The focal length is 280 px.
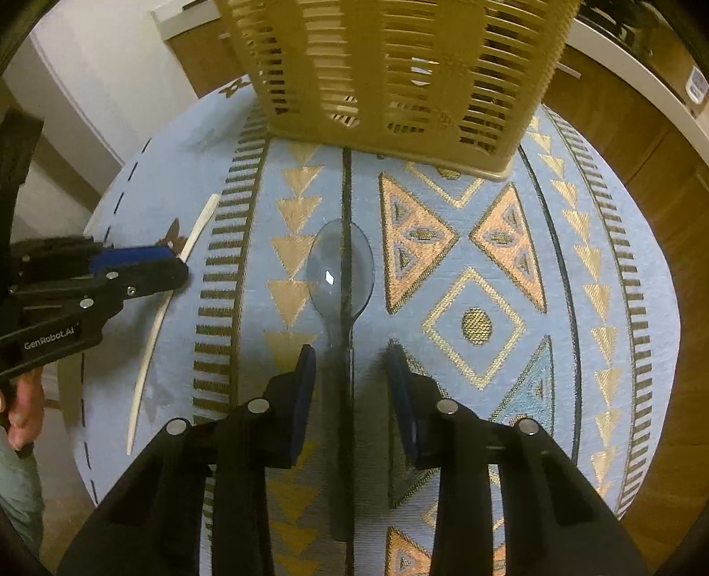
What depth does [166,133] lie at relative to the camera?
218 millimetres

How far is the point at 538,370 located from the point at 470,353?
1.67 inches

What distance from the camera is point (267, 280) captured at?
148 mm

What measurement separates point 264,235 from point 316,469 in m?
0.133

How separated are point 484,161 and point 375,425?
163 millimetres

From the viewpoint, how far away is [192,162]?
0.190m

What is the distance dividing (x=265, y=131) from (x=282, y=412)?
20.6 cm

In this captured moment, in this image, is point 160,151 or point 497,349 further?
point 160,151

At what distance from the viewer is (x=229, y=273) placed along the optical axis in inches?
5.97

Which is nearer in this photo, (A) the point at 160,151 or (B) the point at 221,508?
(B) the point at 221,508

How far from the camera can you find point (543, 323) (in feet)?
0.411

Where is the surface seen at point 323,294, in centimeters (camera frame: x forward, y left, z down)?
(14.2, 1.6, 0.3)

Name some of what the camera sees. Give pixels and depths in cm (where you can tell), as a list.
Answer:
- slatted basket (394, 72): 10.8 cm
- blue patterned cloth (555, 247): 13.8 cm
- clear spoon (338, 270)

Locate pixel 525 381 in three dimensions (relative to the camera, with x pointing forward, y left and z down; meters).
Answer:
(0.117, -0.089, 0.048)

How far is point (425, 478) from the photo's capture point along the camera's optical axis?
108 millimetres

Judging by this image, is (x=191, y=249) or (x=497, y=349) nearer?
(x=497, y=349)

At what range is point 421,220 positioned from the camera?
0.492ft

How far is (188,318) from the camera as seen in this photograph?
0.477ft
